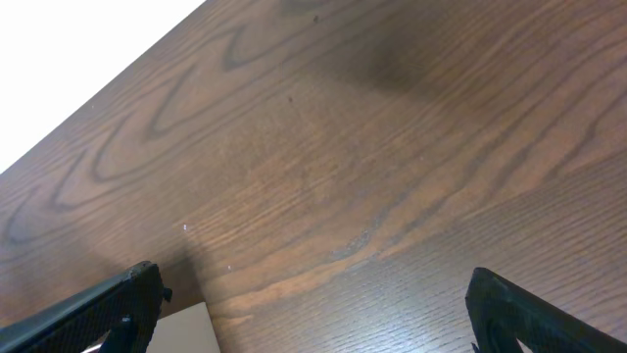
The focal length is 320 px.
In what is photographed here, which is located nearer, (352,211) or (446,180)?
(446,180)

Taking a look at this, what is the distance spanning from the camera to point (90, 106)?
1.422ft

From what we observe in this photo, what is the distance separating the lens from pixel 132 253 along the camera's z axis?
1.250 feet

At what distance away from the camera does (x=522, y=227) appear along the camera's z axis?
0.789 ft

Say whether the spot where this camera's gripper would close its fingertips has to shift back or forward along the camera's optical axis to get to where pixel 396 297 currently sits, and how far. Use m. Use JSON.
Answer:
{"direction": "forward", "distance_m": 0.174}

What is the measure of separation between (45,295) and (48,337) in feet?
1.647

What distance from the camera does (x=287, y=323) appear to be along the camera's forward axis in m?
0.302

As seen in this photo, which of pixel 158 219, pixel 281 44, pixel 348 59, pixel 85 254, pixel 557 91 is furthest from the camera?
pixel 85 254

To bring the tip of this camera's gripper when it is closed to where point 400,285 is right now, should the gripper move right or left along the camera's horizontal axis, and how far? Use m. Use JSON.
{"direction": "right", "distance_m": 0.076}

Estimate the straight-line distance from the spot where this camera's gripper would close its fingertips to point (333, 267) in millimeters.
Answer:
203

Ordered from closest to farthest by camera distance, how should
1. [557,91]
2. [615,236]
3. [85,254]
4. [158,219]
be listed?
[615,236]
[557,91]
[158,219]
[85,254]

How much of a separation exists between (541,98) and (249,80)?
0.268 metres

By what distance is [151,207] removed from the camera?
37.7 centimetres

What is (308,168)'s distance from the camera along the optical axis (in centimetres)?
31.0

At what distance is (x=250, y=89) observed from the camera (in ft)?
1.121

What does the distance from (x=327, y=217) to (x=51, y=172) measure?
0.419 metres

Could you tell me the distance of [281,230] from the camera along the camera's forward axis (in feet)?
1.028

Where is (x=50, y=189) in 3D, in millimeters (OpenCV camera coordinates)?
(-371, 21, 448)

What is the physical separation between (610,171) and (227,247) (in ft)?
1.081

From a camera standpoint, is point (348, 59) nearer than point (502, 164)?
No

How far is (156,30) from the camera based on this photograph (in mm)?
385

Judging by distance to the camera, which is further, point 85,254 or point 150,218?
point 85,254

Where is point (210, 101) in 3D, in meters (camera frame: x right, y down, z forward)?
(-0.114, -0.083, 0.360)

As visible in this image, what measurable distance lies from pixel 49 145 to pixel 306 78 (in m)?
0.404

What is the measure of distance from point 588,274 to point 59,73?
1.828 feet

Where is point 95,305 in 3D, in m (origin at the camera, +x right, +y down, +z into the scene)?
(-0.050, 0.030, 0.073)

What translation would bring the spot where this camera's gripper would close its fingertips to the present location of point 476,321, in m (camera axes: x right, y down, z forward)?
(0.047, 0.007, -0.005)
